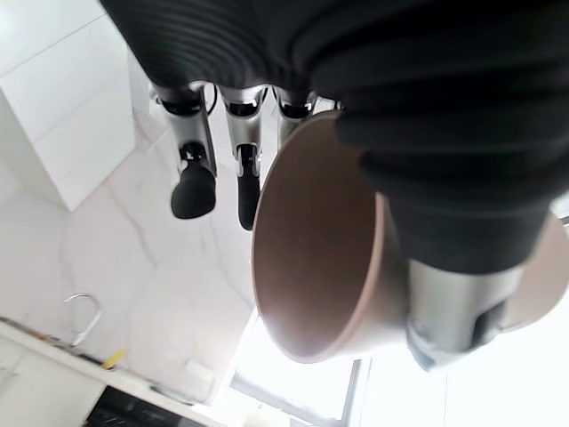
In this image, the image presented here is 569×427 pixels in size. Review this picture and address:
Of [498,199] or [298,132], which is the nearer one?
[498,199]

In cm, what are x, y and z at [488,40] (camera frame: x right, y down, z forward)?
(3.0, -2.8, 4.1)

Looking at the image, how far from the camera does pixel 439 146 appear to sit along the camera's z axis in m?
0.049

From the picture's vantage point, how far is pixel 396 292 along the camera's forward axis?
0.074 m

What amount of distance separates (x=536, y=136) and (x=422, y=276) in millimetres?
35

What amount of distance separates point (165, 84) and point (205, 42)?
0.080 feet

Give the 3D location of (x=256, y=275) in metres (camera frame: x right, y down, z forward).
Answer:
(-0.016, 0.022, 0.135)

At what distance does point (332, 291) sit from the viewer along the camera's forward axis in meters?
0.138

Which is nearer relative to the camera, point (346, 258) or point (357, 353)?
point (357, 353)

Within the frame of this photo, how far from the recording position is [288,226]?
0.471ft

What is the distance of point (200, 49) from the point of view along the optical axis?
69 millimetres

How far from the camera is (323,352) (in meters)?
0.086

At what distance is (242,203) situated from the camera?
155 millimetres

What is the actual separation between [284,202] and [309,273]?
3.9cm

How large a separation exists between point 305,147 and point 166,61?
60mm

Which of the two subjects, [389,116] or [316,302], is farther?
[316,302]

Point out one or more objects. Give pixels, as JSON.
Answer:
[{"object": "cup", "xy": [311, 258]}]

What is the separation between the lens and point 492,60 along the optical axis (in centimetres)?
4.2
